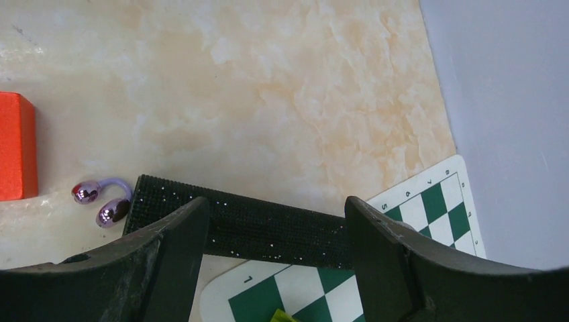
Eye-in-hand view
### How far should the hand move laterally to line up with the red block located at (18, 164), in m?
That's 0.118 m to the left.

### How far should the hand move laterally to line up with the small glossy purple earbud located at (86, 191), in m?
That's 0.104 m to the left.

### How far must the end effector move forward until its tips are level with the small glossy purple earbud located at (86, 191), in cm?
0.9 cm.

